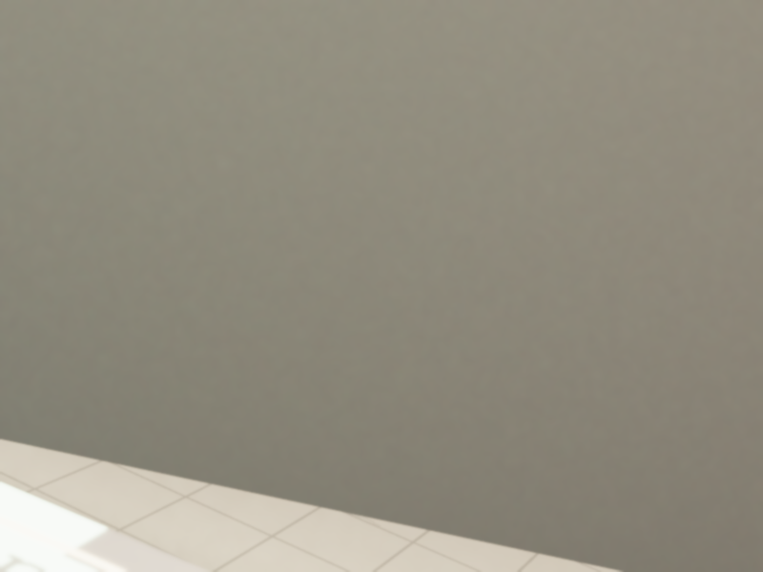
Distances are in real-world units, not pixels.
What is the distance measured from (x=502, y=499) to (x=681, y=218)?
88 mm

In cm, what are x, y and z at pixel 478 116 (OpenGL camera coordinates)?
(2.4, 4.2, -32.0)

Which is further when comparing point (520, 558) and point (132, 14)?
point (520, 558)

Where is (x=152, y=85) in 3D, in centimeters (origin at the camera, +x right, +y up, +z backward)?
(-5.7, 5.0, -32.2)

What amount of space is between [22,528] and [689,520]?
230mm

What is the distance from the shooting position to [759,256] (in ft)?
1.07

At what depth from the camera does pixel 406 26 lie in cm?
31.5

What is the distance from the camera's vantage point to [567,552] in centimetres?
35.1

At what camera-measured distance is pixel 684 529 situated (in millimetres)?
347

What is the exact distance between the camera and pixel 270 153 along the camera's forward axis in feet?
1.07

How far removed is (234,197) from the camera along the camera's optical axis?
1.079 ft

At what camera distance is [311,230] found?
330 mm

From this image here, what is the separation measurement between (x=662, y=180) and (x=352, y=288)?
0.08m

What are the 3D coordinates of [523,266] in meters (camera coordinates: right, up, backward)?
(0.036, 0.005, -0.330)

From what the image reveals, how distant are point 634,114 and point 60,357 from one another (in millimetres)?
161

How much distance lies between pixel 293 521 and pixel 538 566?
0.216ft

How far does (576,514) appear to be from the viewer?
0.35 metres

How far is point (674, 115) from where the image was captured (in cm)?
31.8

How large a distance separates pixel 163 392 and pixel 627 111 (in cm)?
14.0

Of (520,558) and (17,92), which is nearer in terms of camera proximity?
(17,92)

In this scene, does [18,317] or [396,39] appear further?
[18,317]
